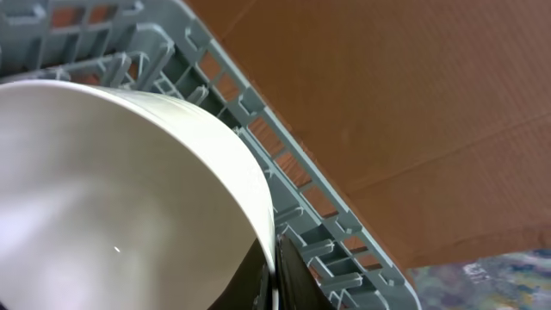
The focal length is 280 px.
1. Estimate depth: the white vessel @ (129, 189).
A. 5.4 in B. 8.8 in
A
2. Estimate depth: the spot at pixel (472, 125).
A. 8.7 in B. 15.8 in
B
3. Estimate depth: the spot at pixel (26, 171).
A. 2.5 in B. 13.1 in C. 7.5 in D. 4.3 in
D
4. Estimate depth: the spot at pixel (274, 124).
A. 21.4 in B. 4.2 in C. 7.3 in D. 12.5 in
D
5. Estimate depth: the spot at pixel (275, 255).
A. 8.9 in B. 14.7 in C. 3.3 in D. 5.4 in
C
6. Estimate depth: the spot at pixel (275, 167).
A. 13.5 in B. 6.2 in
A
